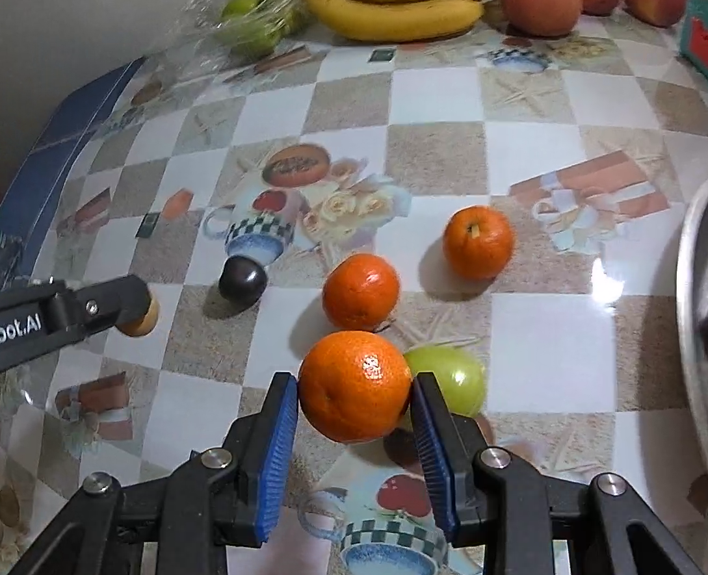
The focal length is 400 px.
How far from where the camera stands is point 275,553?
0.172m

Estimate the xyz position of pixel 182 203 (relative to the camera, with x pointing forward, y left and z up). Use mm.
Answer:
(294, 138, 67)

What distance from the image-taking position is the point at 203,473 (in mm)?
70

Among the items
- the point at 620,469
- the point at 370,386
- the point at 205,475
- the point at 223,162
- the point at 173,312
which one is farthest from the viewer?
the point at 223,162

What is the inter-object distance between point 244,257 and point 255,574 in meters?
0.183

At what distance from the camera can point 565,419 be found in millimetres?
165

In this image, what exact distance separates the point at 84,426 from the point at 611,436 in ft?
1.107

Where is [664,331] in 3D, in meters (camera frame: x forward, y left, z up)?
(0.163, -0.163, -0.024)

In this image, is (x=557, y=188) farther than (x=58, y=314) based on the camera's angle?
Yes

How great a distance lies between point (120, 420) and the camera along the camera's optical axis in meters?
0.230

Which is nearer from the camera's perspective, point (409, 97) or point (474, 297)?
point (474, 297)

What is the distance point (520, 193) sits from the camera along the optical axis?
8.54 inches

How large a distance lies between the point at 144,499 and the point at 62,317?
5.2 centimetres

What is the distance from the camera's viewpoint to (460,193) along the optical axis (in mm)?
228

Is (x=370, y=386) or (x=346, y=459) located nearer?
(x=370, y=386)

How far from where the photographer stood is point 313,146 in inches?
10.88

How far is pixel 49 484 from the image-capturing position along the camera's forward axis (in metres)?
0.226

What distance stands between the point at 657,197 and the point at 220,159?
1.052ft

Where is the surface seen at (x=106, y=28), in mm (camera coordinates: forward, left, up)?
(435, 385, 403)

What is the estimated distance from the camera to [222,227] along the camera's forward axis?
270 millimetres

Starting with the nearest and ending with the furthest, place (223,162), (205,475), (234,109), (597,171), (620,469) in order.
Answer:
(205,475)
(620,469)
(597,171)
(223,162)
(234,109)

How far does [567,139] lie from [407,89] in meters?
0.123

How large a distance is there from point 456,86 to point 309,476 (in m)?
0.275
